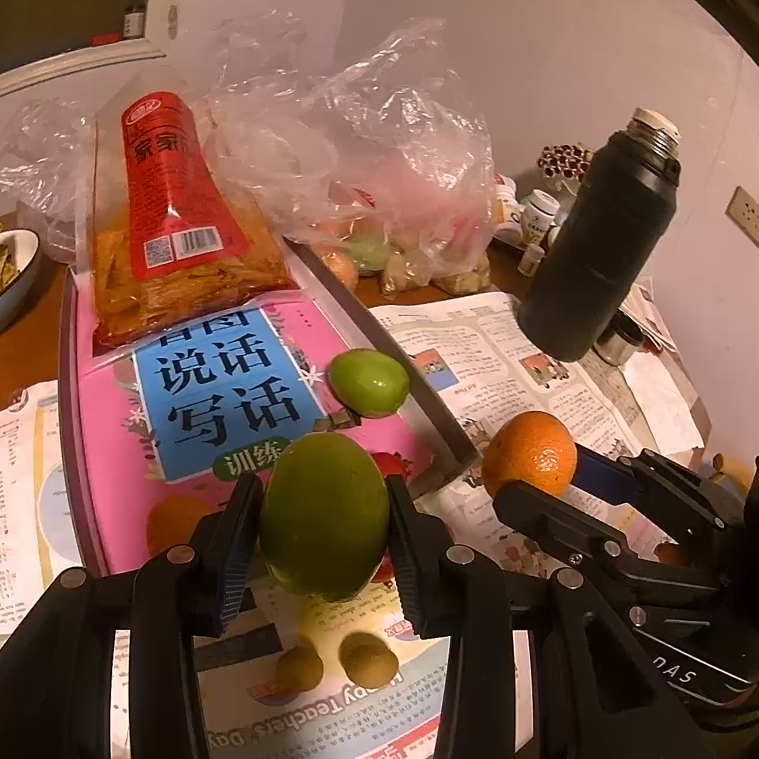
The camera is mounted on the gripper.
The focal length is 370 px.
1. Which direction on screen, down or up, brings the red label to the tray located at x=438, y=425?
down
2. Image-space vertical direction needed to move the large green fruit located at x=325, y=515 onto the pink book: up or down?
up
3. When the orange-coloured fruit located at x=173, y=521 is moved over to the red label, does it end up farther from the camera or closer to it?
farther
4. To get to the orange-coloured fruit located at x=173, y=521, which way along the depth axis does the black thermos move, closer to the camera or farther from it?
closer
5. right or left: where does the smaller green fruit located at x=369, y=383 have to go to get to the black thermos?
right
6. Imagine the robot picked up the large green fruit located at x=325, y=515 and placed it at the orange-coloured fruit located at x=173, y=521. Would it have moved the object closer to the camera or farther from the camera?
farther
